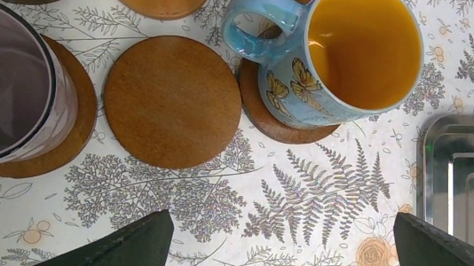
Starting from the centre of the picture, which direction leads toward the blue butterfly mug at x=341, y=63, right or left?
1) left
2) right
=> 2
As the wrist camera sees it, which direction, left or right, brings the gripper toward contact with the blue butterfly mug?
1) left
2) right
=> 2
